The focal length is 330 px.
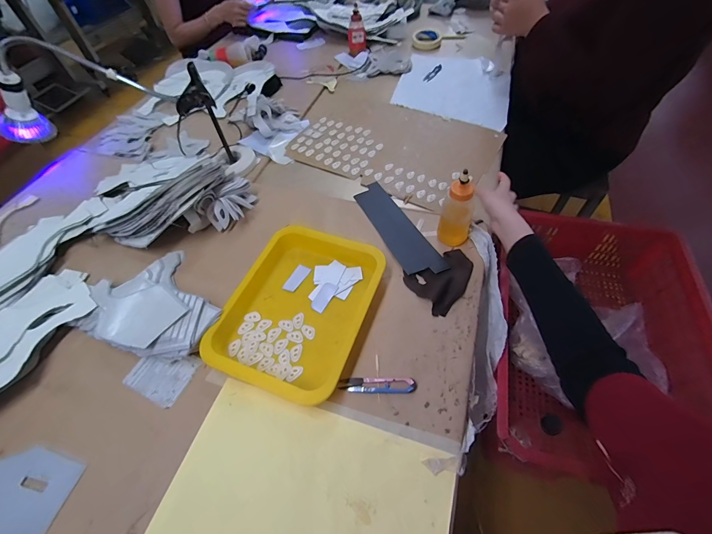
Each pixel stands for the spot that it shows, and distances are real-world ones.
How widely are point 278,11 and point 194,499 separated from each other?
151.4cm

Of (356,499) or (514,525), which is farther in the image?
(514,525)

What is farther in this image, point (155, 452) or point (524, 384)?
point (524, 384)

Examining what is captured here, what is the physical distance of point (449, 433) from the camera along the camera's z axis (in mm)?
399

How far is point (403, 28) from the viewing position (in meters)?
1.126

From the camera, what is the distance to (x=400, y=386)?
0.428 metres

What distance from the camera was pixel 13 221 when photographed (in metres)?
0.642

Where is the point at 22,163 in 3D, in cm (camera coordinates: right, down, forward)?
(-156.8, -49.0, 154.0)

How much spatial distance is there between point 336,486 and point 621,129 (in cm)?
106.5

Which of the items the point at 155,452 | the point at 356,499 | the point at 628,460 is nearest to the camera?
the point at 628,460

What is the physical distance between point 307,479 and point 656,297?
0.975 m

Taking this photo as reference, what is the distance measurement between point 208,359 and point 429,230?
403mm

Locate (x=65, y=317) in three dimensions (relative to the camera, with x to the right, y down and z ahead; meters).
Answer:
(-0.442, 0.076, 0.498)

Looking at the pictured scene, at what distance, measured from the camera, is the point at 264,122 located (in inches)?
31.18

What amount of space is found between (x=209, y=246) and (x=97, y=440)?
1.043 ft

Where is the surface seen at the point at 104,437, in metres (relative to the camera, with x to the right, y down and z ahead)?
(-0.318, 0.215, 0.413)

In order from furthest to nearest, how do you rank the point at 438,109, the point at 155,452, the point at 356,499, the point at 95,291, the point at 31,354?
the point at 438,109 → the point at 95,291 → the point at 31,354 → the point at 155,452 → the point at 356,499

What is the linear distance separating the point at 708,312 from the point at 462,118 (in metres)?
0.681

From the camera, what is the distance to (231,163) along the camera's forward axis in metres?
0.754

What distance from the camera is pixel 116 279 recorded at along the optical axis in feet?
1.821

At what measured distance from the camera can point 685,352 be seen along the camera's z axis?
0.696 metres

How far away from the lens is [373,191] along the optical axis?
2.109ft

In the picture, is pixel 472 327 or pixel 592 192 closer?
pixel 472 327
